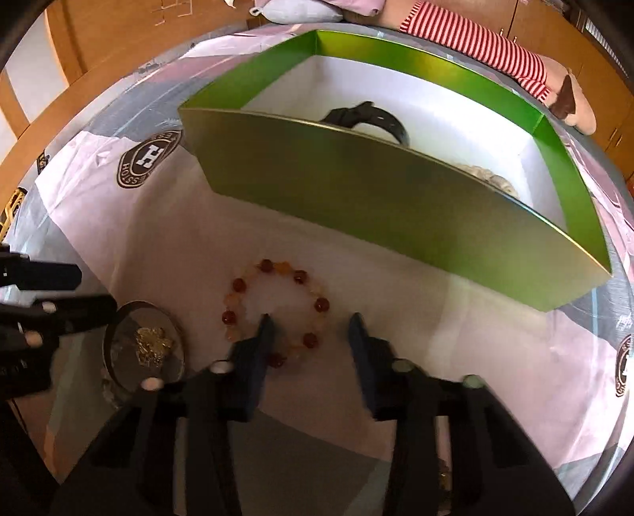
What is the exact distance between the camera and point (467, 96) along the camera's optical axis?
0.184 m

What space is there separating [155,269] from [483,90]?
33.6 centimetres

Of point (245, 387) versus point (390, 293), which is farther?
point (390, 293)

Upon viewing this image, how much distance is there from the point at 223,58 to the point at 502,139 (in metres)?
0.464

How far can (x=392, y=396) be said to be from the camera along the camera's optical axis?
0.066 meters

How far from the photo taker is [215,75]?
266 millimetres

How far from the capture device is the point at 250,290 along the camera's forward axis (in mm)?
131

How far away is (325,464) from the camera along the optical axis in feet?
0.297

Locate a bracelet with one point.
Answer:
(277, 314)

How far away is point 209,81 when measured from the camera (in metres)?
0.256

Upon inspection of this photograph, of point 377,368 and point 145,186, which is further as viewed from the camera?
point 145,186

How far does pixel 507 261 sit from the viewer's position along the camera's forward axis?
0.105 metres

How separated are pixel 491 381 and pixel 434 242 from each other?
9.5cm

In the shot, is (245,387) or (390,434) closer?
(245,387)

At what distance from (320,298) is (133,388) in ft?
0.417

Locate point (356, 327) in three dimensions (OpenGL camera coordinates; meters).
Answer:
(0.018, -0.031, -0.105)

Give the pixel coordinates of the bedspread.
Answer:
(166, 246)

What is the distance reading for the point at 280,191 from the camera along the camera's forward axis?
135 mm

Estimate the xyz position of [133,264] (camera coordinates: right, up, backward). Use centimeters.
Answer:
(-12.6, -0.4, -13.5)
